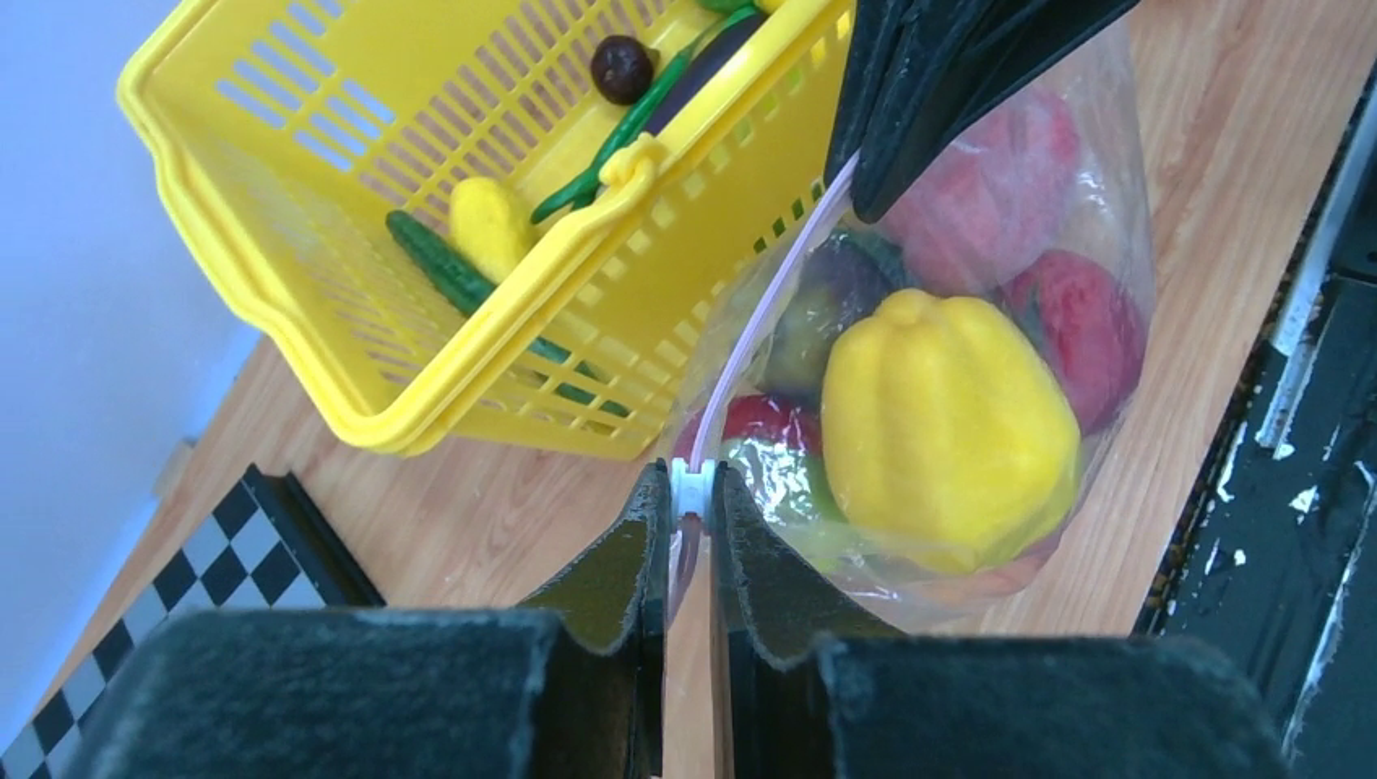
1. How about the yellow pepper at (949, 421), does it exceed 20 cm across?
no
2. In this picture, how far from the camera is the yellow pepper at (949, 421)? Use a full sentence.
Along the camera's viewing axis, the yellow pepper at (949, 421) is 20.8 cm out.
